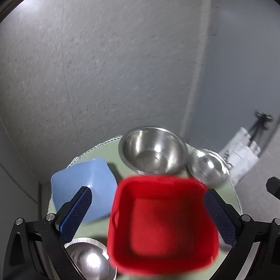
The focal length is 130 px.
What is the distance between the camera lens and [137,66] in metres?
0.822

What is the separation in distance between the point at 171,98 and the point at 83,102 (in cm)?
72.8

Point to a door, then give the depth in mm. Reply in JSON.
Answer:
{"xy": [243, 75], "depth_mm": 545}

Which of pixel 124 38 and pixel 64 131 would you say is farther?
pixel 64 131

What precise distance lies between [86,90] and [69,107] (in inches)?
6.37

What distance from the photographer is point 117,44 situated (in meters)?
0.671

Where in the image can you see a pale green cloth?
(112, 153)

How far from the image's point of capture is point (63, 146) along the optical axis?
0.960m

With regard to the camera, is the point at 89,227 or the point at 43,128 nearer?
the point at 89,227

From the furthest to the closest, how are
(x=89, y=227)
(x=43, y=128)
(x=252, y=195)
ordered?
(x=43, y=128) → (x=252, y=195) → (x=89, y=227)

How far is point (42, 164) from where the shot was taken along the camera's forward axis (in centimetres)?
95.1

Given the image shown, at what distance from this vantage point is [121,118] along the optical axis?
41.48 inches

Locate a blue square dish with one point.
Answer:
(81,183)

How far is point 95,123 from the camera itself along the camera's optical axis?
974 mm

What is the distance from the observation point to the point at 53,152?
3.092ft

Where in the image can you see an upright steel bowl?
[153,150]

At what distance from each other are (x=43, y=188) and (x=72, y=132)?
1.018 meters

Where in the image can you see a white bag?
(241, 159)

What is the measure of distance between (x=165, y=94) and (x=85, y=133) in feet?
2.391

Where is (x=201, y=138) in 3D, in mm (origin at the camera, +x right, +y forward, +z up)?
(518, 1045, 19)

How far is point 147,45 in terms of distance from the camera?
0.738 meters

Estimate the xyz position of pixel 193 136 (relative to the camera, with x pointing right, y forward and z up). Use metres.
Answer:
(0.481, 1.132, 0.030)

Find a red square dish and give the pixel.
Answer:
(164, 226)
